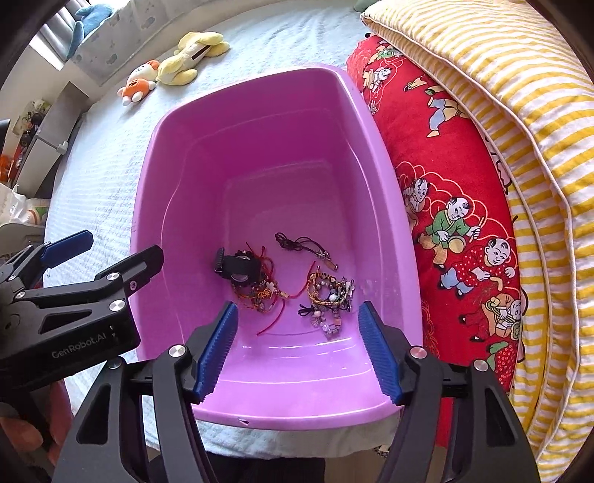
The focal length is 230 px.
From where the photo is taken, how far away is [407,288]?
14.7cm

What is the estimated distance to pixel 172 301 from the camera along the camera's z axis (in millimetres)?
232

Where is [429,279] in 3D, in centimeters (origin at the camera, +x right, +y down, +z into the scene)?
(11.5, 2.3, 17.6)

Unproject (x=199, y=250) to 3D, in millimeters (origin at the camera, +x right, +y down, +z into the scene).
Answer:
(-141, -5, 306)

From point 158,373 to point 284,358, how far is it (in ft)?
0.92

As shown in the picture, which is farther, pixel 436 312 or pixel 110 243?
pixel 110 243

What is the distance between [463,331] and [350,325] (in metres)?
0.19

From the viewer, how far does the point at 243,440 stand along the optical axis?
302 mm

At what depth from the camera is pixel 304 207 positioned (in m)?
0.36

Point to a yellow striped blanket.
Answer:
(519, 111)

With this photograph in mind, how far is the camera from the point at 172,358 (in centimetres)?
7.2

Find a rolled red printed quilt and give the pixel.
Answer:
(445, 223)

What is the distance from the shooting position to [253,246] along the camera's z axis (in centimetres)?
36.5

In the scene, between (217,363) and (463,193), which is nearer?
(217,363)

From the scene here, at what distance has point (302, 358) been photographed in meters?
0.31

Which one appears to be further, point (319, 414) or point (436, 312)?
point (436, 312)

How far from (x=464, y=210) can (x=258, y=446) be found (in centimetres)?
45.6

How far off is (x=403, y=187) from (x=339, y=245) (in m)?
0.15

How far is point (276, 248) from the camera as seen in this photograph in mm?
360

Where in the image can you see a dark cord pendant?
(304, 245)

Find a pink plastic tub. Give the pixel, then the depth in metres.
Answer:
(141, 208), 0.200 metres

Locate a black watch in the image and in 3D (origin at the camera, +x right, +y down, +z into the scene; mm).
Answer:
(238, 267), at (-85, 19, 313)
